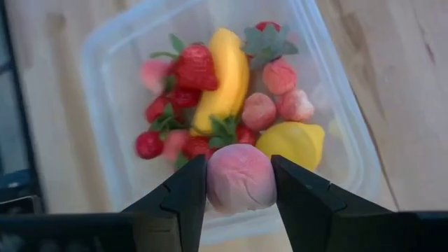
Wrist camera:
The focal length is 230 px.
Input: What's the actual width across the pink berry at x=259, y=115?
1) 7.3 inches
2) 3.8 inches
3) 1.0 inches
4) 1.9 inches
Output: 3) 1.0 inches
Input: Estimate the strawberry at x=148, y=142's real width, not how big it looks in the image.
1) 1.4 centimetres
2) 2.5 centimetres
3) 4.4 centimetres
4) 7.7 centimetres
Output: 2) 2.5 centimetres
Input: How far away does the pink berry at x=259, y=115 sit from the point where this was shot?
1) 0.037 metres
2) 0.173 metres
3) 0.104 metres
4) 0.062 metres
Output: 2) 0.173 metres
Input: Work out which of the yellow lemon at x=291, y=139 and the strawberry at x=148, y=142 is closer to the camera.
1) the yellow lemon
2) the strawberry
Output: 1) the yellow lemon
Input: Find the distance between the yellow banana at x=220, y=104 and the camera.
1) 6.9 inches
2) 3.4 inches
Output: 1) 6.9 inches
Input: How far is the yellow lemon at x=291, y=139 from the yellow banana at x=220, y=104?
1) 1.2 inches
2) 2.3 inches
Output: 2) 2.3 inches
